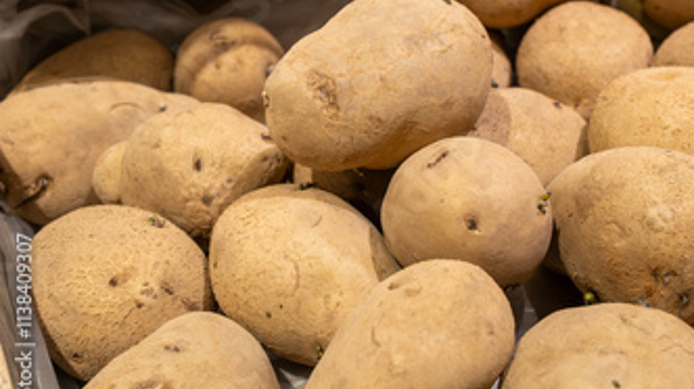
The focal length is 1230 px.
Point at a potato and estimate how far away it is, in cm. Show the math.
Position in the image: (379, 82)
Edges: (270, 130), (486, 34)
Apparent span = √((486 - 270)² + (130 - 34)²) = 236 px
Actual span ≈ 10.4 cm
Distance = focal length × actual span / apparent span = 1230 × 10.4 / 236 = 54.2 cm
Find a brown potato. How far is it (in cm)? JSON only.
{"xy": [649, 229], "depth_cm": 52.5}
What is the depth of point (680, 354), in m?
0.48
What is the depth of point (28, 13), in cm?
68.8
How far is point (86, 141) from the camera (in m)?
0.63
